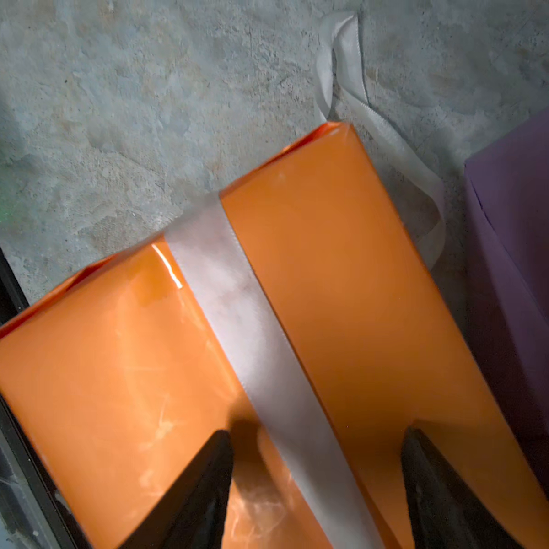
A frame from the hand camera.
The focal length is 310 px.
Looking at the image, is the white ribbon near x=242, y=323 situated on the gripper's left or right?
Relative to the end effector, the white ribbon near x=242, y=323 falls on the left.
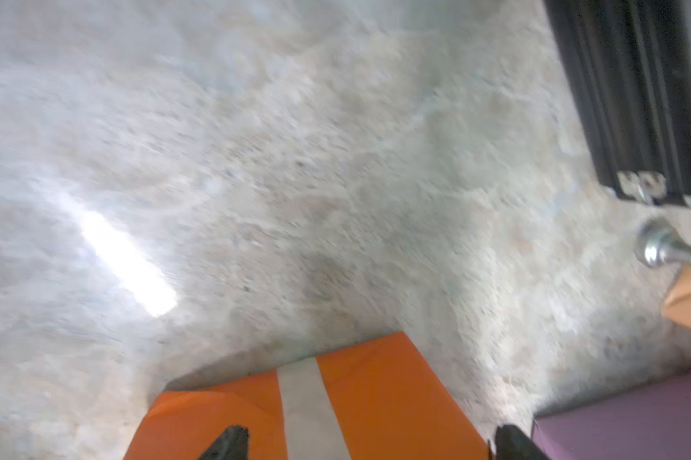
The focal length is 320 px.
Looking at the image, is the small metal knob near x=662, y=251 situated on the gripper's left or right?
Relative to the end effector, the small metal knob near x=662, y=251 falls on the right.
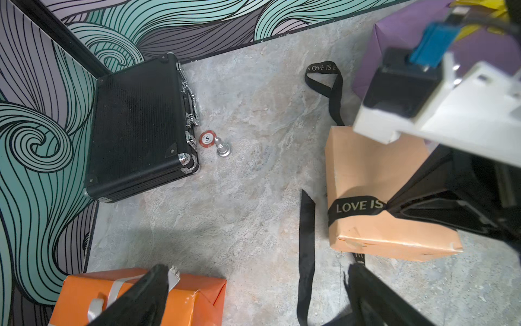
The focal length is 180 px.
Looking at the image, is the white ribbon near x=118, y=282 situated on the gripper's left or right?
Relative to the end effector, the white ribbon near x=118, y=282 falls on the left.
